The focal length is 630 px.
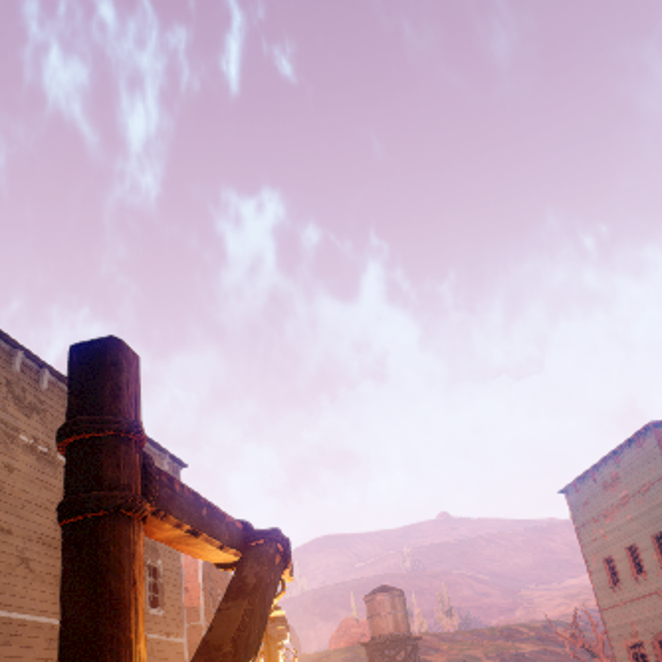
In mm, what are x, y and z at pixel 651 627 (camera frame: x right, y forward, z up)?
(13406, 24765, -12462)

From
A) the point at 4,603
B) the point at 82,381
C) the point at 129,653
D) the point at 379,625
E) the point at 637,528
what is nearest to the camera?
the point at 129,653

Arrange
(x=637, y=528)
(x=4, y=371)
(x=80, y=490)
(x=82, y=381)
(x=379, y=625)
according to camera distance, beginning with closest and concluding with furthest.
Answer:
(x=80, y=490) → (x=82, y=381) → (x=4, y=371) → (x=637, y=528) → (x=379, y=625)

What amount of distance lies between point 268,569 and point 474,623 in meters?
82.1

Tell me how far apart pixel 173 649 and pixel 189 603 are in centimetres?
1389

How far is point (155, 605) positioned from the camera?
1966 cm

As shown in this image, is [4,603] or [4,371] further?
[4,371]

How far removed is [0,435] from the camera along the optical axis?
13.7m

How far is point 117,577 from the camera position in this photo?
1481 mm

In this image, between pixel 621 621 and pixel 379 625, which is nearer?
pixel 621 621

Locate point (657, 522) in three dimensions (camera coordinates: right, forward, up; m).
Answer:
(13.19, 24.65, -7.85)

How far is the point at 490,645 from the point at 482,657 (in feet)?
12.7

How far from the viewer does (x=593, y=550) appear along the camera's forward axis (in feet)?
95.3

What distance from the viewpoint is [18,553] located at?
13.0 metres

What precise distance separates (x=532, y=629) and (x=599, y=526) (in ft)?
102

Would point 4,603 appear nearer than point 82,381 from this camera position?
No

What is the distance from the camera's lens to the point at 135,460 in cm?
174

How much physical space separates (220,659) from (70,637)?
0.47 meters

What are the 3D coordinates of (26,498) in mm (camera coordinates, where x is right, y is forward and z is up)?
(-6857, 13850, -3853)

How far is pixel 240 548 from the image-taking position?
238 centimetres

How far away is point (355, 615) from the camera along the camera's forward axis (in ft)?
205

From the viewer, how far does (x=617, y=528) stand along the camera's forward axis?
2725 centimetres

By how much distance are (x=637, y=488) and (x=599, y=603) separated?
678cm
